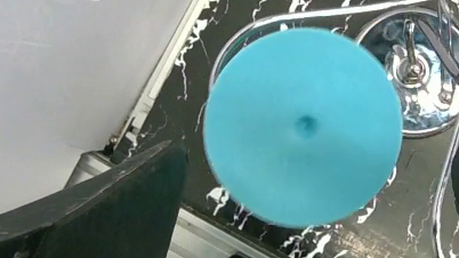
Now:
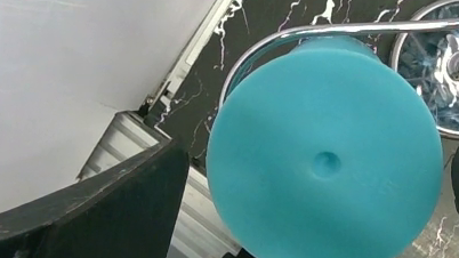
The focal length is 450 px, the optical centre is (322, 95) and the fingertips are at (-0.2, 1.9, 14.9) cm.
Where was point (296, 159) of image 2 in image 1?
[279, 126]
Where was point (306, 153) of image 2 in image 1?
[288, 119]
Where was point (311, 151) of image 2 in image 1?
[292, 117]
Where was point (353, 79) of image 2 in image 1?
[325, 56]
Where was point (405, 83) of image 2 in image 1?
[368, 56]
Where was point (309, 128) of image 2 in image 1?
[289, 97]
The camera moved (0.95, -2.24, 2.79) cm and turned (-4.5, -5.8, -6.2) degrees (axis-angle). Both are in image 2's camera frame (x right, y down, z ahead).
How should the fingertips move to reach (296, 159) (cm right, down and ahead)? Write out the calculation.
Same point in image 1: (279, 126)
Lens distortion: small
With the camera's turn undone = (279, 126) rotated by (4.5, 5.8, 6.2) degrees = (323, 88)
Shift in y = 88 - 159 = -71 px
Pixels from centre = 88 - 95 = -7 px
Depth = (focal length × move down - pixels from centre × move ahead) / shift = (450 × (-2.24) - (-7) × 2.79) / (-71) = (-1008 - (-19.53)) / (-71) = -988.47 / (-71) = 13.9 cm
Right of the camera = (x - centre x) × depth / focal length = (296 - 322) × 13.9 / 450 = -0.8 cm
Down from the camera = (y - centre y) × depth / focal length = (159 - 95) × 13.9 / 450 = 2.0 cm
Offset = (right, down, depth) - fingertips = (-0.8, 2.0, 13.9) - (-0.2, 1.9, 14.9) = (-0.6, 0.1, -1.0) cm
Between the fingers? yes
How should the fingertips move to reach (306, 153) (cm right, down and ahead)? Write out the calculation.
Same point in image 1: (288, 119)
Lens distortion: small
With the camera's turn undone = (288, 119) rotated by (4.5, 5.8, 6.2) degrees = (333, 82)
Shift in y = 82 - 153 = -71 px
Pixels from centre = 82 - 95 = -13 px
Depth = (focal length × move down - pixels from centre × move ahead) / shift = (450 × (-2.24) - (-13) × 2.79) / (-71) = (-1008 - (-36.27)) / (-71) = -971.73 / (-71) = 13.7 cm
Right of the camera = (x - centre x) × depth / focal length = (306 - 322) × 13.7 / 450 = -0.5 cm
Down from the camera = (y - centre y) × depth / focal length = (153 - 95) × 13.7 / 450 = 1.8 cm
Offset = (right, down, depth) - fingertips = (-0.5, 1.8, 13.7) - (-0.2, 1.9, 14.9) = (-0.3, -0.1, -1.2) cm
Between the fingers? maybe
